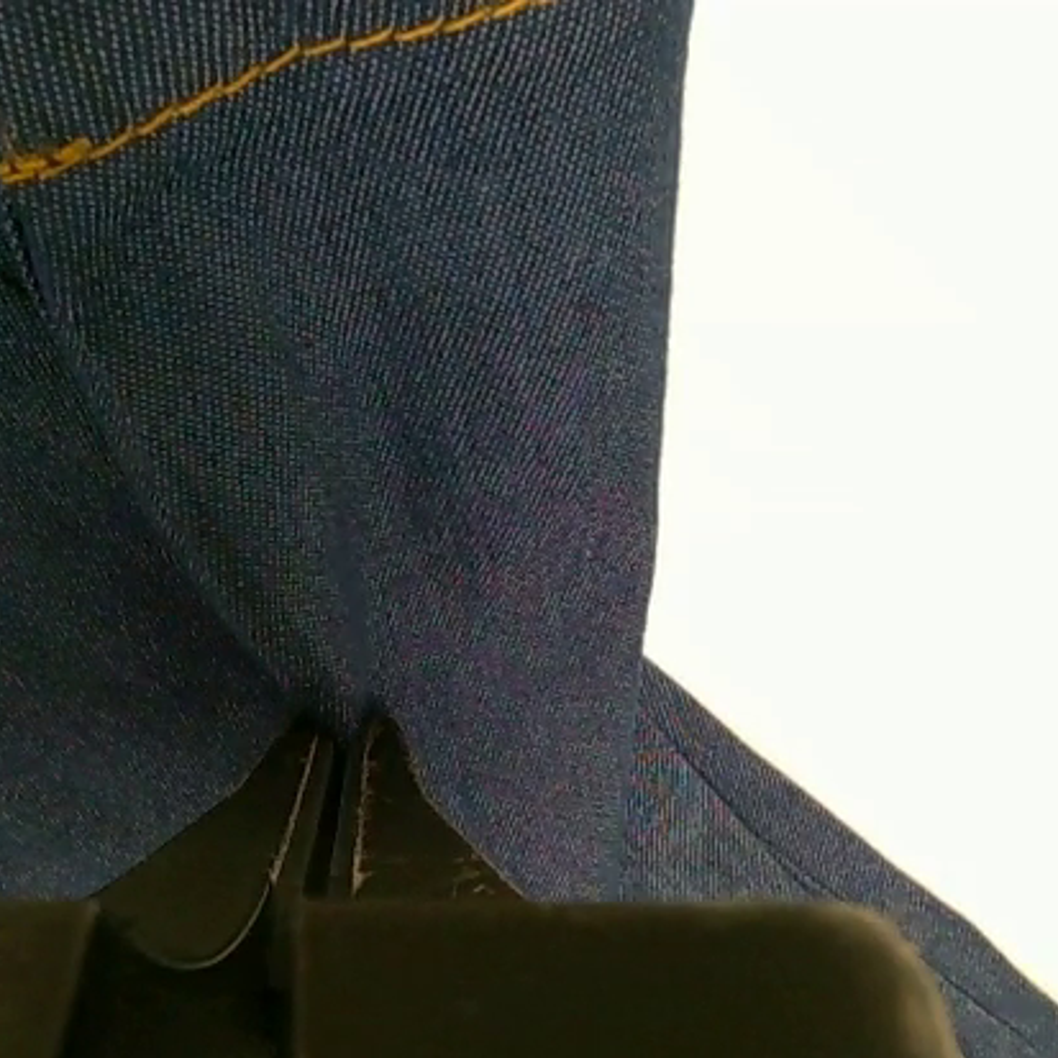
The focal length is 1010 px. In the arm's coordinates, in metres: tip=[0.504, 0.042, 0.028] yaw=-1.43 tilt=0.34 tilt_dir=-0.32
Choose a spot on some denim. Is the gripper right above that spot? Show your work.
Denim: at (137, 390)
Where the gripper would land: (338, 695)
Offset right in the picture ~ -0.024 m
Offset up in the picture ~ 0.054 m
Picture right, in the arm's axes = (cos(yaw), sin(yaw)) = (cos(-1.43), sin(-1.43)) = (0.140, -0.990)
Picture up, in the arm's axes = (-sin(yaw), cos(yaw)) = (0.990, 0.140)
Move = offset right * picture right + offset up * picture up = -0.024 * (0.140, -0.990) + 0.054 * (0.990, 0.140) = (0.050, 0.031) m
Goal = tip + move = (0.504, 0.042) + (0.050, 0.031) = (0.554, 0.073) m
Distance to move = sqrt(0.050**2 + 0.031**2) = 0.059 m
Lined up (within 0.02 m)? 0.059 >= 0.02, so no
